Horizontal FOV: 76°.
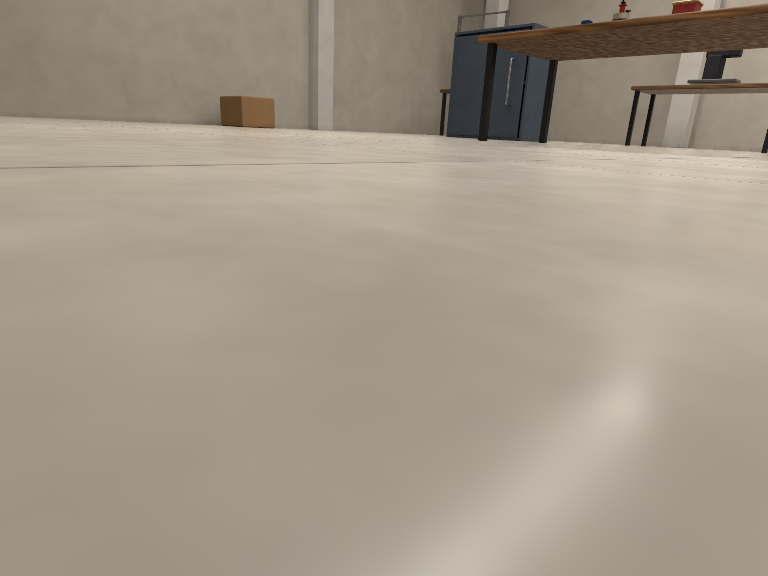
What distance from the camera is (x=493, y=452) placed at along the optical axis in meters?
0.088

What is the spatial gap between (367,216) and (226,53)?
6997 mm

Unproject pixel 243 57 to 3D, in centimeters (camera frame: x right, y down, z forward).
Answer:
(-185.6, -304.5, 648.9)

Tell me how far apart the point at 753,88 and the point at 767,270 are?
6.798 metres

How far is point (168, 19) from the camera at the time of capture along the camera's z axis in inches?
226.62

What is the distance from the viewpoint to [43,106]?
5143 mm

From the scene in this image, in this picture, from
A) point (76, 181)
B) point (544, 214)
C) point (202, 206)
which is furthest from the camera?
point (76, 181)

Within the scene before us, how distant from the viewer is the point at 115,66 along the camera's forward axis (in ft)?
18.056

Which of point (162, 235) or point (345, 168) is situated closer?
point (162, 235)

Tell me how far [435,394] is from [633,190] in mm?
559

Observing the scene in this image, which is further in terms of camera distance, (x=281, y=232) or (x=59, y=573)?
(x=281, y=232)

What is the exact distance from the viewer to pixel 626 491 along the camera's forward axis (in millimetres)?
79

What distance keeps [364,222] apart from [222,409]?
210 millimetres

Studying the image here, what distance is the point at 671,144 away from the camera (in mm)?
7199

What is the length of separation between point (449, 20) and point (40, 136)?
9.250 meters

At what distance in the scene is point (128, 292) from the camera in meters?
0.158

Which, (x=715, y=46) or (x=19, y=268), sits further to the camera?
(x=715, y=46)

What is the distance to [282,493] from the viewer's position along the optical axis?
7.5 centimetres

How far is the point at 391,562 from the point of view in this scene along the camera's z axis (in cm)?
6.4

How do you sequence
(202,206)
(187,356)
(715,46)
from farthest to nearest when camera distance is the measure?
(715,46)
(202,206)
(187,356)

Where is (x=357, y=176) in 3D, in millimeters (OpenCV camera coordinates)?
(-31, -131, 575)

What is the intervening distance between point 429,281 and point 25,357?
4.91 inches

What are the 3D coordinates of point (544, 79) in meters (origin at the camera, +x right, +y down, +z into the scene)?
(1.820, -2.365, 5.572)
